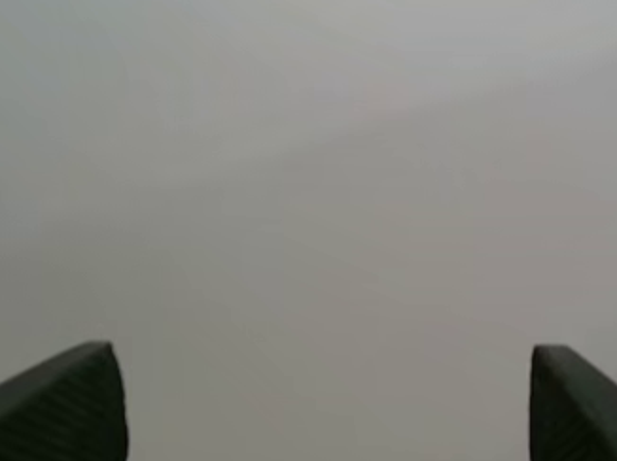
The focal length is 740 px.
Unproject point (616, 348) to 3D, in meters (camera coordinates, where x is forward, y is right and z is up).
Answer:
(0.449, 0.195, -0.076)

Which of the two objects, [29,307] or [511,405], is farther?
[511,405]

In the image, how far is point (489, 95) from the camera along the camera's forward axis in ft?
1.335

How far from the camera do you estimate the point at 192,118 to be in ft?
1.280

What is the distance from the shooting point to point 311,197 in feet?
1.325

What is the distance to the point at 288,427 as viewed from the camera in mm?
426

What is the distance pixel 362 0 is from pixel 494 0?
7.7cm

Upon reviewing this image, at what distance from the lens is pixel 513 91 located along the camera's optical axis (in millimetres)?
408

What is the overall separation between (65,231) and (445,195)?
0.664 feet

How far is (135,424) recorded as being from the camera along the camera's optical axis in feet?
1.361

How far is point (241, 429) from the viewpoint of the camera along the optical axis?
0.423 m

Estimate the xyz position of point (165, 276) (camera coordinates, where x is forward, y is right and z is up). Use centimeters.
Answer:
(40.2, -7.3, -2.4)

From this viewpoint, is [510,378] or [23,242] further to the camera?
[510,378]

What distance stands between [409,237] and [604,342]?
14.9cm

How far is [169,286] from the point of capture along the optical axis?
0.403m

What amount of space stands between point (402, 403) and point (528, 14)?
0.783ft

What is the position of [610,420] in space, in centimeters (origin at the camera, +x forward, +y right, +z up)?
(8.3, 3.5, -2.2)

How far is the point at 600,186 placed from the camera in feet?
1.391

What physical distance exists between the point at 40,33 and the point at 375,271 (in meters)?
0.212

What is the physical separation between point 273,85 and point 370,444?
21.4 cm
